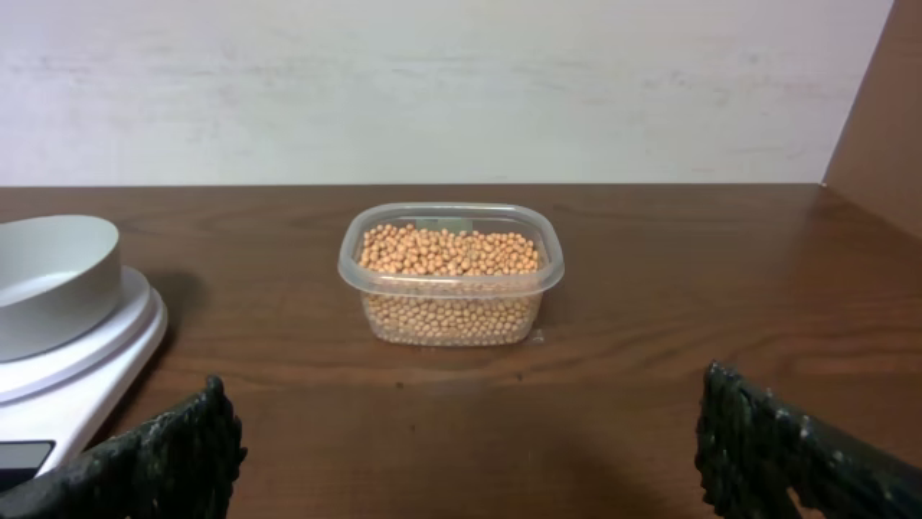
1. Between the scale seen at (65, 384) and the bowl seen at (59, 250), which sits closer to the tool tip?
scale
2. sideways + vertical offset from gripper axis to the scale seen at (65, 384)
9.2 inches to the left / 4.4 inches down
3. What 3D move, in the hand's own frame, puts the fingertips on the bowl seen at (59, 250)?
10.9 inches to the left / 2.3 inches down / 8.7 inches forward
